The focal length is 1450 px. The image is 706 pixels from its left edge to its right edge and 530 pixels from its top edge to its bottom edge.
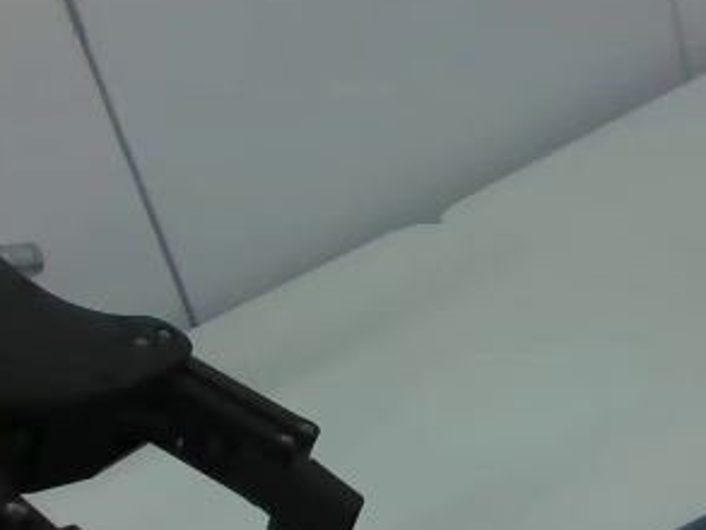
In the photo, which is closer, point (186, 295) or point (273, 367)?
point (273, 367)

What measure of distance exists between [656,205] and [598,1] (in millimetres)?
201

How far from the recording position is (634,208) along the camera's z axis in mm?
796

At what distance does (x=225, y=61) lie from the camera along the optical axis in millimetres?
849

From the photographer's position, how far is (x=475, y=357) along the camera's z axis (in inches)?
27.22

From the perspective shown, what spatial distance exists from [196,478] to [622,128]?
39.7 cm

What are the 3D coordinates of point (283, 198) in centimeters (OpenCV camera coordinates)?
(-4.2, -4.0, 88.1)

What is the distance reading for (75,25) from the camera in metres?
0.814

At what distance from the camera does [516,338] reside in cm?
69.3

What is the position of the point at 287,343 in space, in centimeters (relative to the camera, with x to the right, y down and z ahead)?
(-3.5, 4.2, 78.5)

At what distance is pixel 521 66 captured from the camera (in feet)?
3.040

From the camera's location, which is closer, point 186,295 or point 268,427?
point 268,427

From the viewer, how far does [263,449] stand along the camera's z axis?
35.6cm

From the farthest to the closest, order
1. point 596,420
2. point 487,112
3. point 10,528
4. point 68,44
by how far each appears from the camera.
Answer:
point 487,112
point 68,44
point 596,420
point 10,528

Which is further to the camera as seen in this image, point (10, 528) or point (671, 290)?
point (671, 290)

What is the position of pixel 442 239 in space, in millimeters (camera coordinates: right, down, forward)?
(52, -15, 850)

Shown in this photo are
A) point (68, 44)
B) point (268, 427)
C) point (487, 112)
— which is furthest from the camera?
point (487, 112)

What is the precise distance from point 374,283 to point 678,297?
0.661 ft

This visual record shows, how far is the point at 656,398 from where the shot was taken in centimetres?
59.8

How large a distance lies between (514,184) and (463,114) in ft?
0.188

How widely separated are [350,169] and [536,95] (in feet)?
0.438

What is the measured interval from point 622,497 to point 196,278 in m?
0.394

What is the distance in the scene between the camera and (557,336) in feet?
2.235
